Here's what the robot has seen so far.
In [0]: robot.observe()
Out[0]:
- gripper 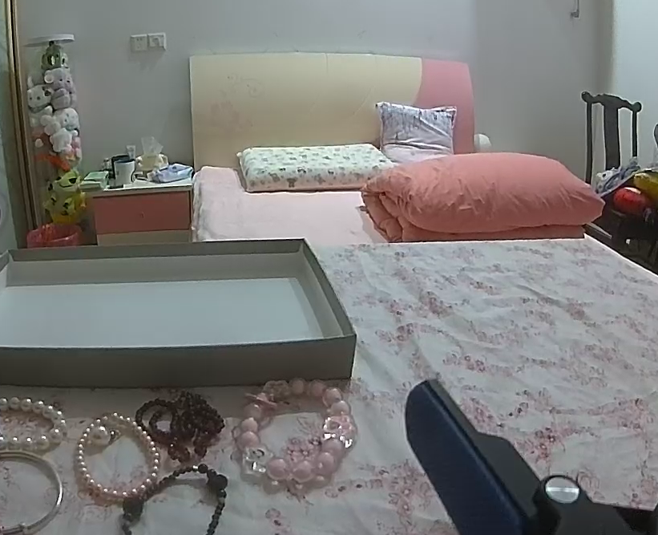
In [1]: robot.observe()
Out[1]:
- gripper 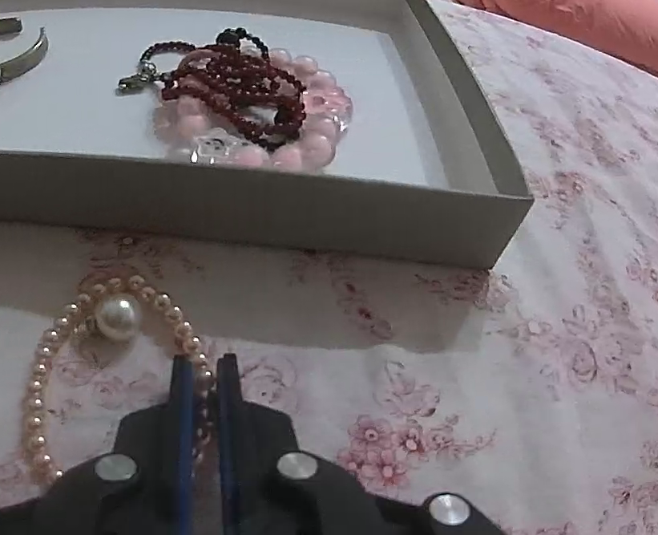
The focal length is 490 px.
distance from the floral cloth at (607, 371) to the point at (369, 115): 0.15 m
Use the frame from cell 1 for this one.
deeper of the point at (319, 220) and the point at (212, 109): The point at (212, 109)
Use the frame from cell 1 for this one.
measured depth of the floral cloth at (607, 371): 0.16 m
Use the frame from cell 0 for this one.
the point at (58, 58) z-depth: 1.86 m
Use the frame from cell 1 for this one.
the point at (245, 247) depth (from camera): 0.16 m
